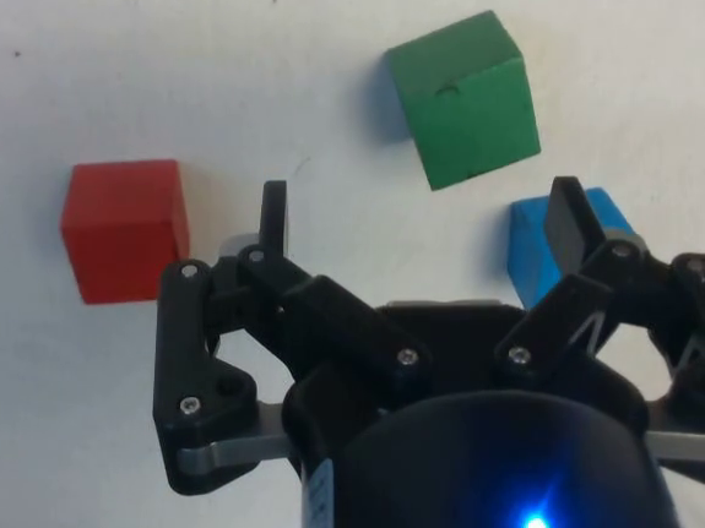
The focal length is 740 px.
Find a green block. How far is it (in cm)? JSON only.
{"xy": [462, 99], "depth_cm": 30.8}
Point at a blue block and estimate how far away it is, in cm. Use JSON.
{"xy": [529, 245], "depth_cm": 38.9}
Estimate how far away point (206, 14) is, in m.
0.324
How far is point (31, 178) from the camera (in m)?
0.368
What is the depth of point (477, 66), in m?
0.305
